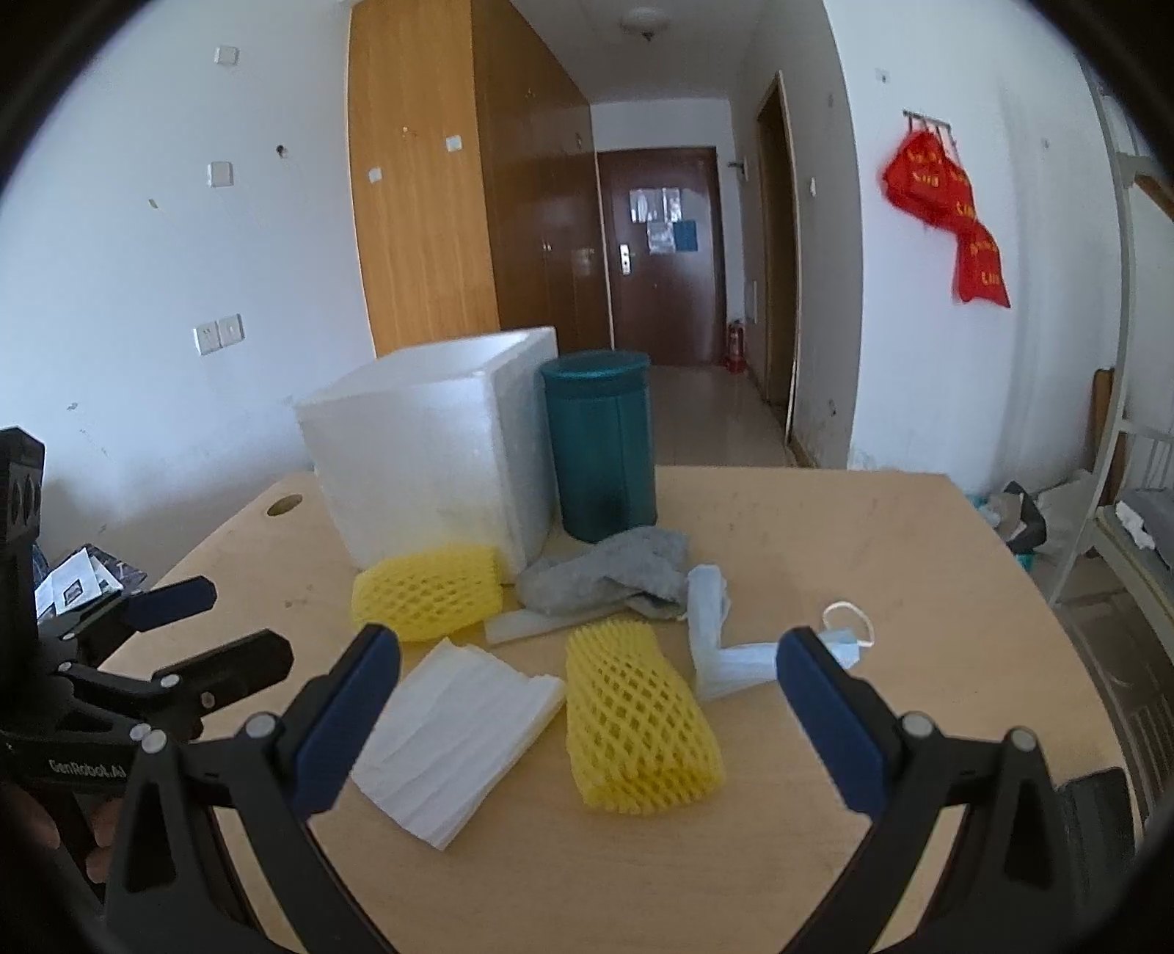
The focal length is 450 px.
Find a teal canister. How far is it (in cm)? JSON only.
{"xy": [596, 392], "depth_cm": 31.9}
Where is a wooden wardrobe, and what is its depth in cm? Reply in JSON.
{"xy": [478, 233], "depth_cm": 140.3}
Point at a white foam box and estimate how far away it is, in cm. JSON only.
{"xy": [430, 445], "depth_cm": 28.7}
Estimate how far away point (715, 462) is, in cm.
219.2
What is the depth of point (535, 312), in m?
1.960
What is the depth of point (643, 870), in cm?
15.1
